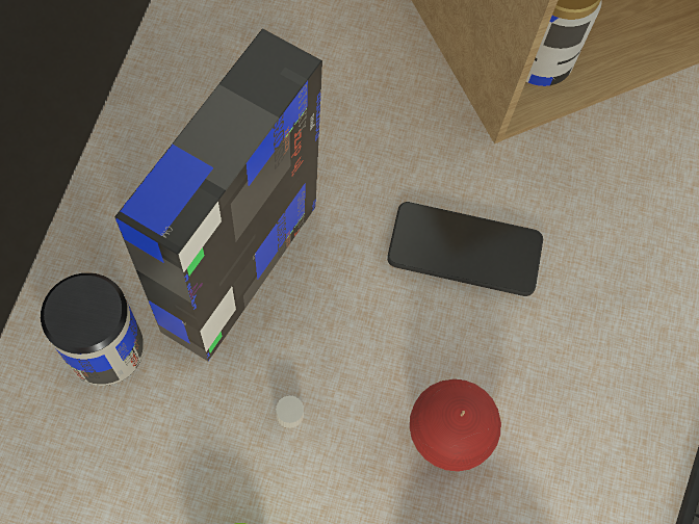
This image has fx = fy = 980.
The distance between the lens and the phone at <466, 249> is 38.8 inches.
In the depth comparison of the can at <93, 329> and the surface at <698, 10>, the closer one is the can at <93, 329>.
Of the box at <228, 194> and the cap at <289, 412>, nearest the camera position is the box.
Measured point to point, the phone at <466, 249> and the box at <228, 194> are 13.2 inches apart.
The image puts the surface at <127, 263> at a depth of 38.1 inches.
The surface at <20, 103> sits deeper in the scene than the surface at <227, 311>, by 19.5 inches.
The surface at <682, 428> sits 36.8 inches from the camera.
